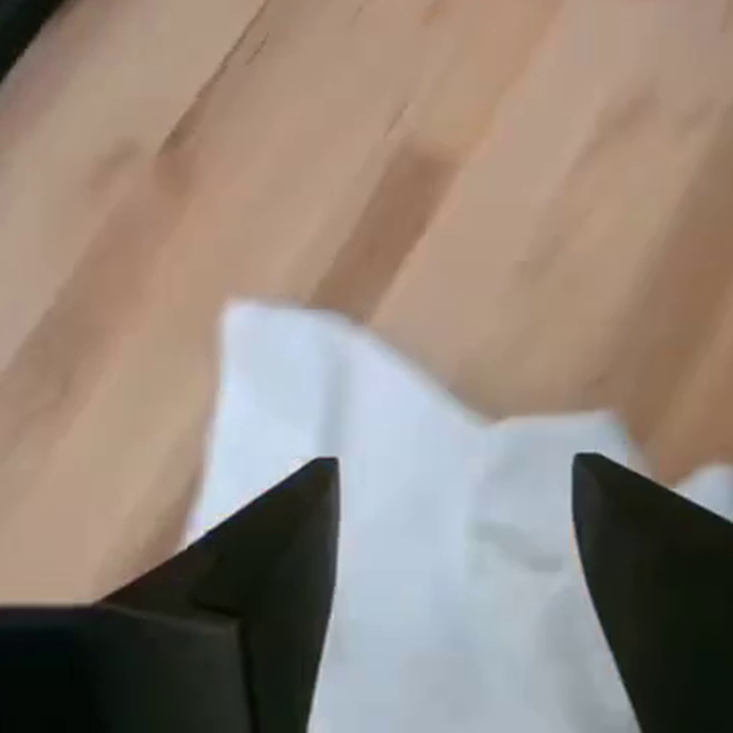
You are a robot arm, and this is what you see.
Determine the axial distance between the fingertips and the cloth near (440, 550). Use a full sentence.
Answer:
Looking down the gripper's axis, the fingertips are behind the cloth near (440, 550) by 107 millimeters.
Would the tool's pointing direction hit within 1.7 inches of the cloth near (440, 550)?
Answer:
No.
